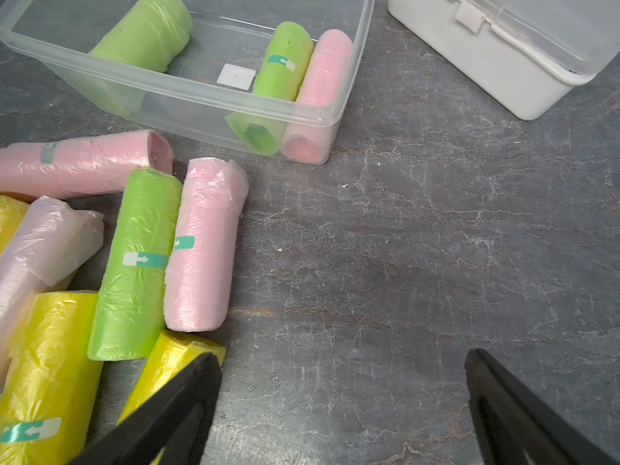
Seen from the wrist camera, if a straight sideways move brings the gripper against the pink roll located at <215, 186>, which side of the pink roll located at <215, 186>, left or right, stays untouched?
Options: right | left
=> left
If the green roll located at <130, 322> had to be moved to sit on the centre marker, should it go right or left?
Options: right | left
=> right
Taking the pink roll located at <215, 186> as zero, is the gripper's sideways error toward the camera's left or right?
Options: right | left
=> right
If the items were numbered upward starting from the bottom of the picture, which of the pink roll located at <215, 186> or the green roll located at <130, 322> gets the smaller number?
Options: the pink roll | the green roll
=> the green roll
